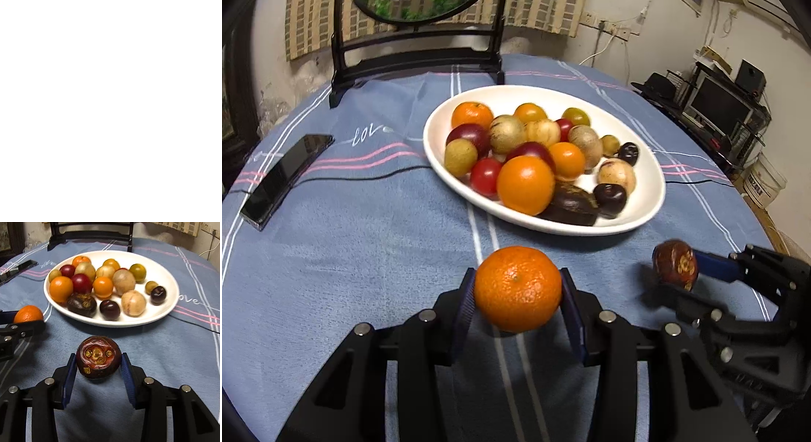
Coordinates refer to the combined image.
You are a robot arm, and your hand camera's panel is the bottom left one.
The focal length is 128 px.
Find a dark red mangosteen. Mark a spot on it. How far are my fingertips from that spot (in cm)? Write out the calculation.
Where the fingertips would meet: pixel (100, 359), depth: about 12.9 cm
Dark red mangosteen: pixel (99, 357), depth: about 10.8 cm
Ahead = object depth - fingertip depth = 10.8 - 12.9 = -2.1 cm
Right of the fingertips: about -0.2 cm
Down from the fingertips: about -0.8 cm
Total distance = sqrt(ahead^2 + right^2 + down^2) = sqrt((-2.1)^2 + (-0.2)^2 + (-0.8)^2) = 2.3 cm
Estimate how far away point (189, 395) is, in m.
0.055
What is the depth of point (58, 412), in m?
0.109
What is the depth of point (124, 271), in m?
0.199
